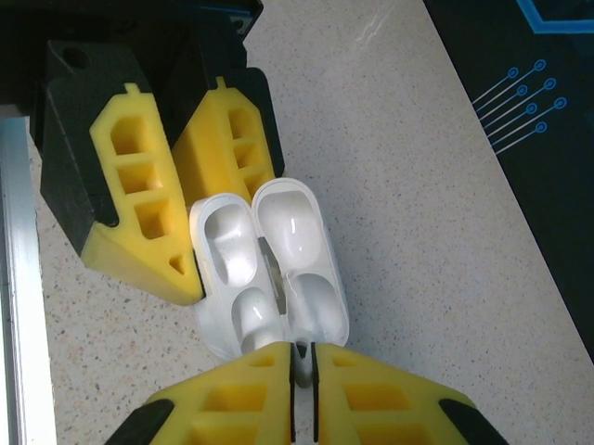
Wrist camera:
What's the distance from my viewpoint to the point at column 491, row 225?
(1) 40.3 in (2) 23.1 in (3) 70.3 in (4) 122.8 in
2
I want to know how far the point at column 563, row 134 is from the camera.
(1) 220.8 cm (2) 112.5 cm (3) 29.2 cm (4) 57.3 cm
4
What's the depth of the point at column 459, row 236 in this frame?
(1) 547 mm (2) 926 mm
1
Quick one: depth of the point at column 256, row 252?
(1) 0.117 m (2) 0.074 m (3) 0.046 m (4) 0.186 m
1
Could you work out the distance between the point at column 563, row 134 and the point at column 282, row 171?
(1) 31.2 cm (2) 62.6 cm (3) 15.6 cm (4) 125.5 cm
2
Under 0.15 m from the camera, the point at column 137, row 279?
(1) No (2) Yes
2
